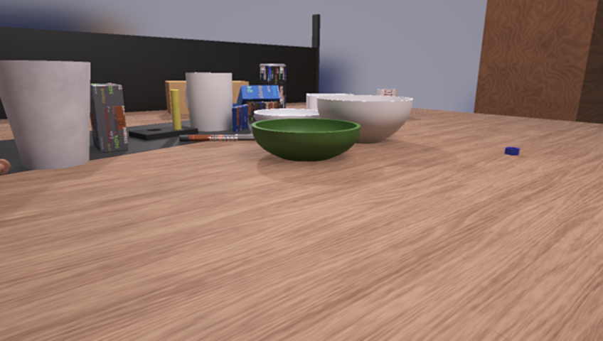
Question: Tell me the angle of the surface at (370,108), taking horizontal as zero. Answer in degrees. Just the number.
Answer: 85

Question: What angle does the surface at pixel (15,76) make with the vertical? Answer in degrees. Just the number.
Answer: 7

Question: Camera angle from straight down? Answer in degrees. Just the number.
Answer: 76

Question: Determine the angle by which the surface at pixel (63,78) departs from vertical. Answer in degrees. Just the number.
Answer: 7

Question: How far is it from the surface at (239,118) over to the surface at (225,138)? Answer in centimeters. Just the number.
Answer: 11

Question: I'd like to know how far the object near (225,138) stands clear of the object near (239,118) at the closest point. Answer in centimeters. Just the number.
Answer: 8

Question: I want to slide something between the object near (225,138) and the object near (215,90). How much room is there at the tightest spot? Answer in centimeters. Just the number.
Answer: 10

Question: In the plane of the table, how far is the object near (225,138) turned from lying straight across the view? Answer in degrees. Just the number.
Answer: 5

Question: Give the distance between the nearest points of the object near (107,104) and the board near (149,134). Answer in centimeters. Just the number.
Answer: 4

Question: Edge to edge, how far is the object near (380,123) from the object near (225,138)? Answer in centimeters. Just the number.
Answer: 8

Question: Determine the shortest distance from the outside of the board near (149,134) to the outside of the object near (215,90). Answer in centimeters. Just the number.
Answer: 2

